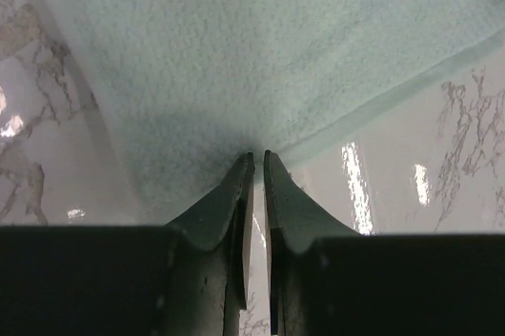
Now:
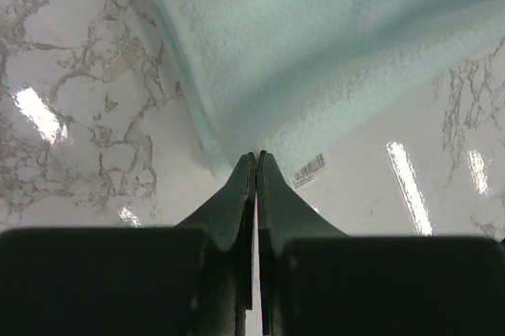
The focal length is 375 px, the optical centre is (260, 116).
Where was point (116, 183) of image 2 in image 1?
out of view
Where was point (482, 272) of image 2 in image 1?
on the gripper
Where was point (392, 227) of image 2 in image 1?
hidden
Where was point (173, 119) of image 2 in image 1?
[84, 141]
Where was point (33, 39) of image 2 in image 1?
out of view
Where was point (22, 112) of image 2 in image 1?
out of view
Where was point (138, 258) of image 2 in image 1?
on the gripper
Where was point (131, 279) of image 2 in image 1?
on the gripper
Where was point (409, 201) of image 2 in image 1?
hidden
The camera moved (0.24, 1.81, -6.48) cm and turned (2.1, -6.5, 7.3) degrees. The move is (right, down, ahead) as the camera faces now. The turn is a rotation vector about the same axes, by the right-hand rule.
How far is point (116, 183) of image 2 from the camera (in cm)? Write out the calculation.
In image 1: out of view, so can't triangulate
Estimated depth ≈ 18.9 cm
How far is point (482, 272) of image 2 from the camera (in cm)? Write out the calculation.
In image 1: it moves with the camera, so can't triangulate
Estimated depth ≈ 3.2 cm
